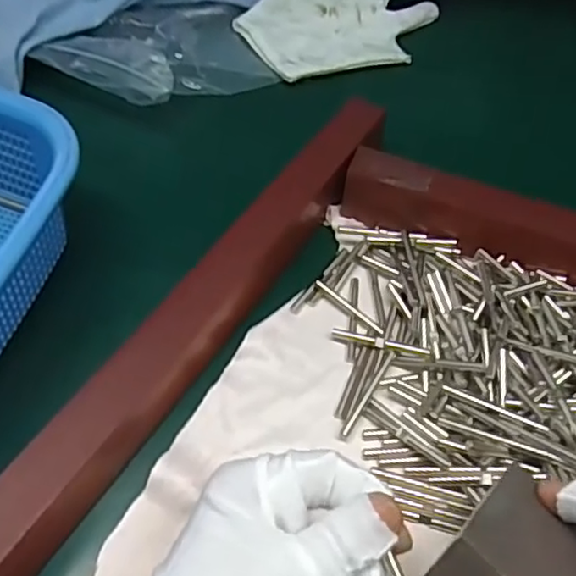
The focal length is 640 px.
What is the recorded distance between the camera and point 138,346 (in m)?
0.306

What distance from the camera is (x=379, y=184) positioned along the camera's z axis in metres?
0.368

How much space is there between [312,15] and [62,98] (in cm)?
20.2

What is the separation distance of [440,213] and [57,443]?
23.5 centimetres

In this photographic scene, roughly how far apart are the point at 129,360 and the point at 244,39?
0.300 meters

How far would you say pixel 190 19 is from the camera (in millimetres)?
501

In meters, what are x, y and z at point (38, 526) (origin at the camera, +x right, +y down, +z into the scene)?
(-0.100, 0.096, 0.265)

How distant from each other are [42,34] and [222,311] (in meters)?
0.255

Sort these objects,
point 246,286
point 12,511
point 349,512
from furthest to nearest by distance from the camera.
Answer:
point 246,286
point 12,511
point 349,512

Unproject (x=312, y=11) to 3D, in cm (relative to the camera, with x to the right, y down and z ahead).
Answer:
(2.0, -22.0, 50.3)

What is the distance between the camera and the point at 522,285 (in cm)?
35.4

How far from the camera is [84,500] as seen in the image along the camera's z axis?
29.2 cm

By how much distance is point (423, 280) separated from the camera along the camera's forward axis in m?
0.356

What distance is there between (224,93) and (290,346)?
0.694 ft

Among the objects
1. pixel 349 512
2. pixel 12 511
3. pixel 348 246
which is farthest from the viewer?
pixel 348 246

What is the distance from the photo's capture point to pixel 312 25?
1.633 feet

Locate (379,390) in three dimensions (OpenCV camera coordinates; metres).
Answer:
(0.048, 0.053, 0.331)

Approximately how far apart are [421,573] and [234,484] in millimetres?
72

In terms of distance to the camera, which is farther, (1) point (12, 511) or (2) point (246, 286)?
(2) point (246, 286)

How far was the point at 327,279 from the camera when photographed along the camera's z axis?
0.370 meters

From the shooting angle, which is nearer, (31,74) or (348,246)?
(348,246)

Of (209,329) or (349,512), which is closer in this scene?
(349,512)

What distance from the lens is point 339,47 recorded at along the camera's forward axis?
484 millimetres
